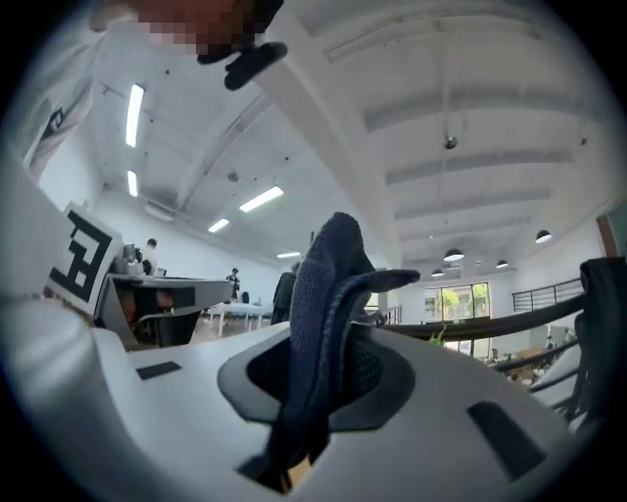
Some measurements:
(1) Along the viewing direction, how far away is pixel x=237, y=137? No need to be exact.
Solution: 1.9 m
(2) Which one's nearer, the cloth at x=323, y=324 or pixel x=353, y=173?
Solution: the cloth at x=323, y=324
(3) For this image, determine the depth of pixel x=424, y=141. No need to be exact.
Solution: 1.9 m
